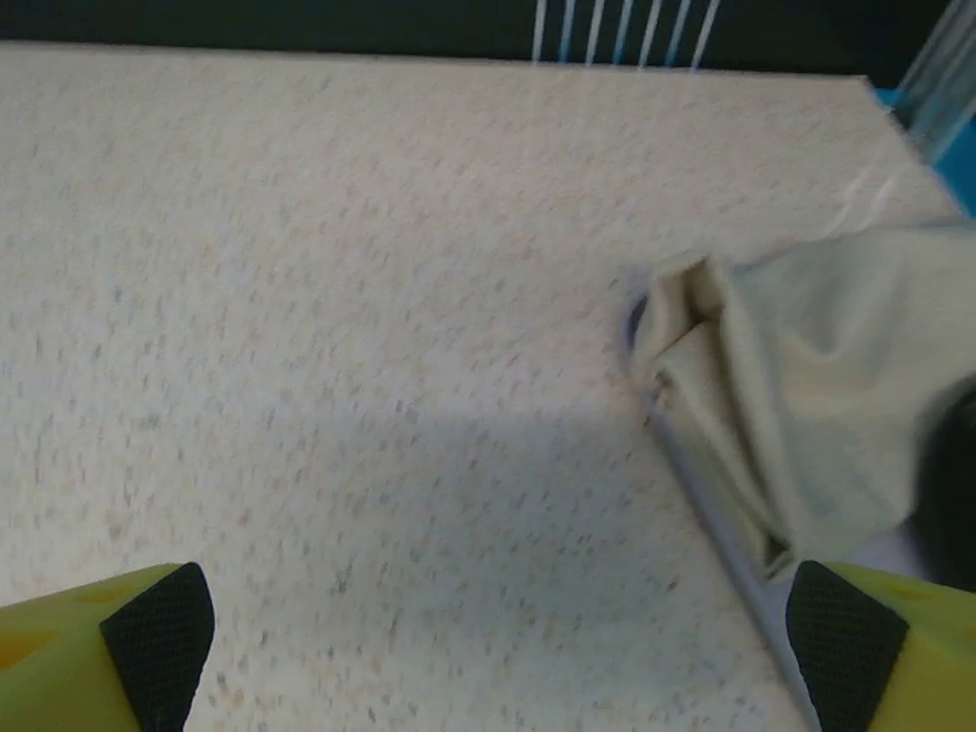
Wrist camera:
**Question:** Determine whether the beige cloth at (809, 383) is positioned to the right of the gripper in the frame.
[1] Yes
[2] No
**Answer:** [1] Yes

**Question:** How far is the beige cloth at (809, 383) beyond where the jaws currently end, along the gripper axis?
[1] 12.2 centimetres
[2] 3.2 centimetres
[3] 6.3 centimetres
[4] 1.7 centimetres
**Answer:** [1] 12.2 centimetres

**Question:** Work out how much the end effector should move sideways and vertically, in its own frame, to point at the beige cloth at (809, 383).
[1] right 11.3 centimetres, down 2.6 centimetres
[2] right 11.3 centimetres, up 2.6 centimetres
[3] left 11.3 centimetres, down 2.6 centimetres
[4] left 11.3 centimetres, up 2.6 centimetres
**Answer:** [1] right 11.3 centimetres, down 2.6 centimetres

